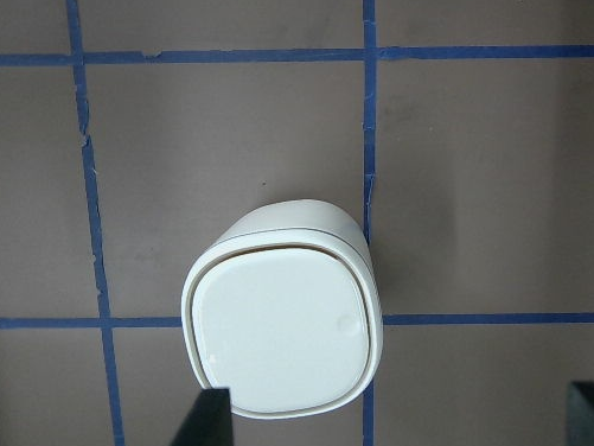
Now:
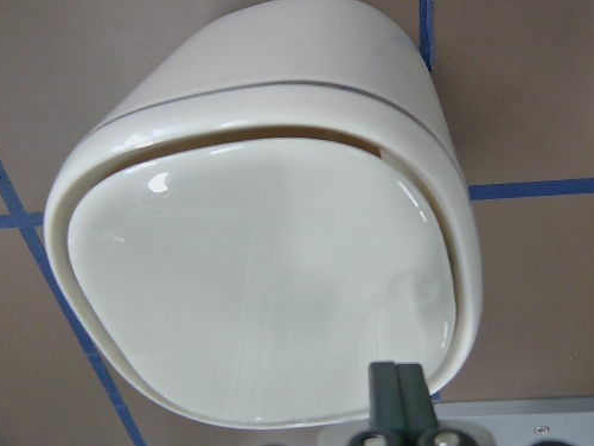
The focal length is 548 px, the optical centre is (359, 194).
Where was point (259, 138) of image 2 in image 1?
[291, 248]
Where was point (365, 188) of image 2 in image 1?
[330, 272]
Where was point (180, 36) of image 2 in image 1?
[235, 215]
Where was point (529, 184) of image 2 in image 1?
[426, 315]
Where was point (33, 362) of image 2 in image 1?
[69, 441]
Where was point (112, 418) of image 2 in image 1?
out of view
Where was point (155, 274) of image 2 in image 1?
[233, 310]
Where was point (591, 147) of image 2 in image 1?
[459, 294]
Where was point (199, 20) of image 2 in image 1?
[247, 208]
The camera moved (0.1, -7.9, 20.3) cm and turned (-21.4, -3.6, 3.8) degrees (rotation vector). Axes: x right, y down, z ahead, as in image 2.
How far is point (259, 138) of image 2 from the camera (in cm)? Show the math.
Match in image 1: (291, 248)
Lens distortion: small
With the camera's turn undone = (291, 248) rotated by (21.4, 3.6, -3.8) degrees = (321, 43)
Parallax in y = 43 − 138 = -95 px
Pixels from centre = 43 − 194 = -151 px
Depth = (focal length × move down − pixels from centre × move ahead) / parallax = (548 × (-7.9) − (-151) × 20.3) / (-95) = (-4329.2 − (-3065.3)) / (-95) = -1263.9 / (-95) = 13.3 cm
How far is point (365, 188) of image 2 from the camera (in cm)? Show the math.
Match in image 1: (330, 272)
Lens distortion: small
With the camera's turn undone = (330, 272) rotated by (21.4, 3.6, -3.8) degrees = (363, 65)
Parallax in y = 65 − 188 = -123 px
Pixels from centre = 65 − 194 = -129 px
Depth = (focal length × move down − pixels from centre × move ahead) / parallax = (548 × (-7.9) − (-129) × 20.3) / (-123) = (-4329.2 − (-2618.7)) / (-123) = -1710.5 / (-123) = 13.9 cm
